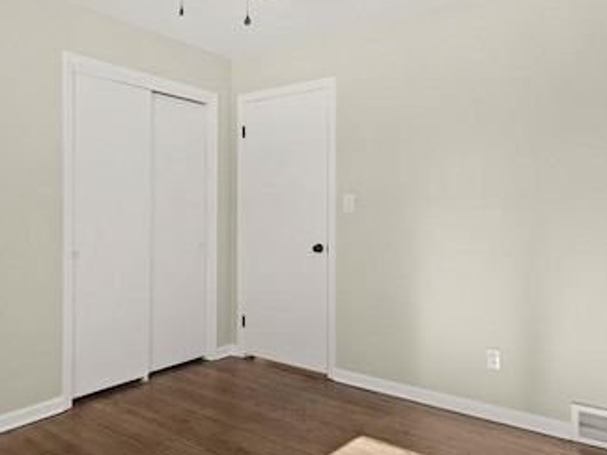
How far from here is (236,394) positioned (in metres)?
3.41

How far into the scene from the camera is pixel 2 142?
2.66 metres

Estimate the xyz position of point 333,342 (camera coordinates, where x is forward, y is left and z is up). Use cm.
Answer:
(376, -19, -81)

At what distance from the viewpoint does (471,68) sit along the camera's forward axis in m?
3.17

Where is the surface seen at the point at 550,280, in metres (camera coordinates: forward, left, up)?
(2.97, -1.31, -0.28)

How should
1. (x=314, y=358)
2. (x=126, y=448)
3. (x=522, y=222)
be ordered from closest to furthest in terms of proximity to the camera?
1. (x=126, y=448)
2. (x=522, y=222)
3. (x=314, y=358)

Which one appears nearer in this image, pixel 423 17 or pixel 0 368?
pixel 0 368

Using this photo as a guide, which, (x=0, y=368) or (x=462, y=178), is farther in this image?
(x=462, y=178)

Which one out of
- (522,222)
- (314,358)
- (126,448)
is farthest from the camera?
(314,358)

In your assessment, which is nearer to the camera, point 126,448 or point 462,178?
point 126,448

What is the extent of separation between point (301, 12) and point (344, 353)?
2.34m

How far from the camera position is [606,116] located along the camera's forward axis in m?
2.79

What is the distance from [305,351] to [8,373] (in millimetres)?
2029

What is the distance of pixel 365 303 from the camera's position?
3.61 m

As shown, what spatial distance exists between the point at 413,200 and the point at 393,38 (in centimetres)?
109

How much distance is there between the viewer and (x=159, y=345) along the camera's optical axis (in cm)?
372

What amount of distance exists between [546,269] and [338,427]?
4.72 feet

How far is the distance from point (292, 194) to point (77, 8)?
6.40 ft

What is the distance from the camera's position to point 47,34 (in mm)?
2872

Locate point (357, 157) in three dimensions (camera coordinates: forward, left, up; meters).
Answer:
(3.62, -0.35, 0.49)

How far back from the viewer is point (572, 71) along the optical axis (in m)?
2.87

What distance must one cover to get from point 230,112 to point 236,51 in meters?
0.50

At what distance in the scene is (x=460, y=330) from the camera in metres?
3.26
